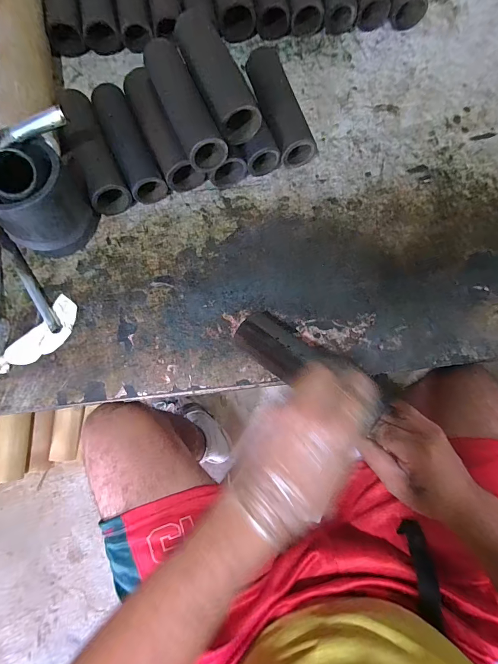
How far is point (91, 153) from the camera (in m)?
0.450
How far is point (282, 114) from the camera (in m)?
0.461
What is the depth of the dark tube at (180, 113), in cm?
44.6
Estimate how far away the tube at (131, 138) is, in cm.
47.9
